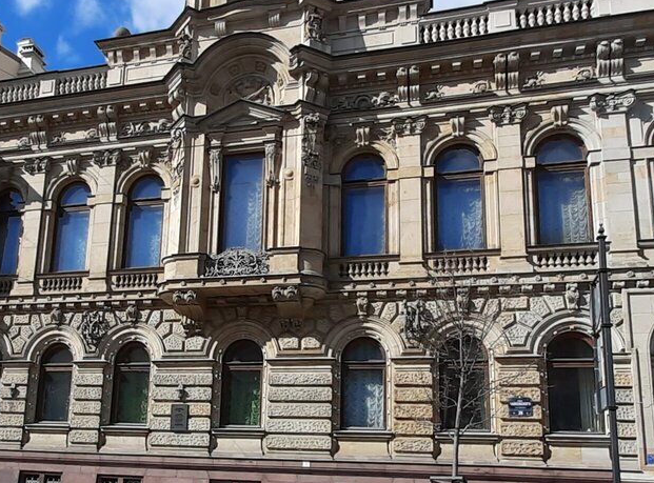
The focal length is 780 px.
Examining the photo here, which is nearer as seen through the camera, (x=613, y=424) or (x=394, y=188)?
(x=613, y=424)

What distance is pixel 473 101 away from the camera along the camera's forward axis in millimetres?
21213

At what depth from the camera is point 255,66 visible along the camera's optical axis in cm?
2281

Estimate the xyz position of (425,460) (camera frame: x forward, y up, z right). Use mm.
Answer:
(18974, -5300, 2393)

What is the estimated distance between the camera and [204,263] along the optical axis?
21308 millimetres

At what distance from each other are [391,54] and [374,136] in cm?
229

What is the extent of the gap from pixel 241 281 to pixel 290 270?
1344 millimetres

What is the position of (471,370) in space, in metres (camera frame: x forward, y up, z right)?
(19.46, -3.21, 3.58)

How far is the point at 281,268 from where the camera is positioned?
20.4m

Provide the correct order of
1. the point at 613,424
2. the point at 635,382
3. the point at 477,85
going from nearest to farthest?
the point at 613,424 < the point at 635,382 < the point at 477,85

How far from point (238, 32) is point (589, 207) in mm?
10921

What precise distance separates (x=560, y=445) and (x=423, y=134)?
8801mm

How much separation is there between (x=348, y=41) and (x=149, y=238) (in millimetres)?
8344

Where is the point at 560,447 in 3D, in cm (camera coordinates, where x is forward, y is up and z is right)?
(1843, -484, 548)

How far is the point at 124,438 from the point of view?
21.5 metres

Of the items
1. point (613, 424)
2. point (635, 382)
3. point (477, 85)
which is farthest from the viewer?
point (477, 85)

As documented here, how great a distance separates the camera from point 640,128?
19967 millimetres

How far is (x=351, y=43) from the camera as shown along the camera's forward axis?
2271cm

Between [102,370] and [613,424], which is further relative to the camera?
[102,370]

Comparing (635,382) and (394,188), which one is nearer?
(635,382)

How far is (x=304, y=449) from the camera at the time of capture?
19.8m

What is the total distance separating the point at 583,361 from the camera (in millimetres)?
18990

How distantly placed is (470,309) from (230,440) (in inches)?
282
